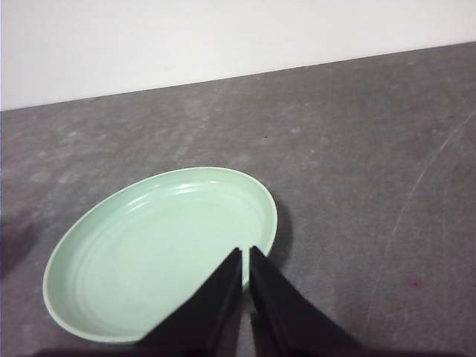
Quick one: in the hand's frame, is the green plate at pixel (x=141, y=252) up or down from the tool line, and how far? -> down: 104 millimetres
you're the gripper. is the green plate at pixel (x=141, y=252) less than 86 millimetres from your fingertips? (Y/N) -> N
